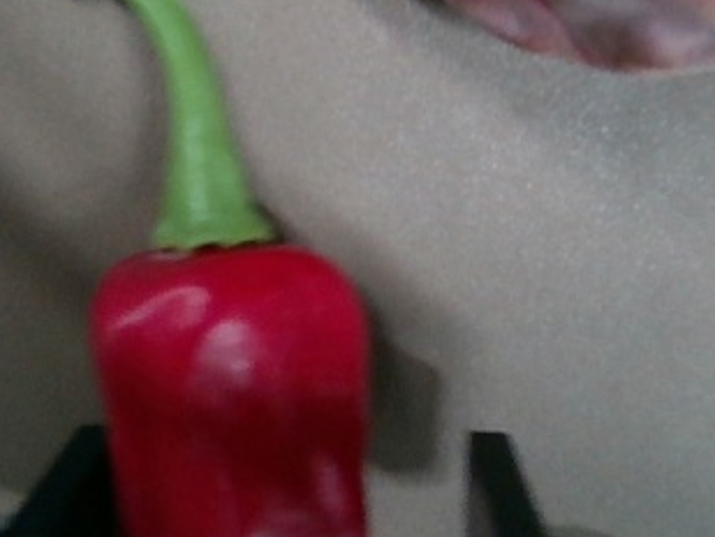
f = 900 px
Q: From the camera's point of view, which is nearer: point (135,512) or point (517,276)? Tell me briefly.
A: Point (135,512), by the look of it.
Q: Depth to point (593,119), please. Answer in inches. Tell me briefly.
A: 5.9 inches, roughly.
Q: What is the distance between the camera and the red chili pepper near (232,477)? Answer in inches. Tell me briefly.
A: 4.9 inches or so.
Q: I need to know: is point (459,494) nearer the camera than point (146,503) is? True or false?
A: false
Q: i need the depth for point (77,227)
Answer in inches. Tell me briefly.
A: It's 5.6 inches away.
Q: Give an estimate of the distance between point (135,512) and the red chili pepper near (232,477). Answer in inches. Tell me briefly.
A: It's about 0.6 inches.
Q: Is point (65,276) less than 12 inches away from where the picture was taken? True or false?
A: true
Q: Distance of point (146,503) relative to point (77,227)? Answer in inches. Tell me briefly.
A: 1.8 inches or so.
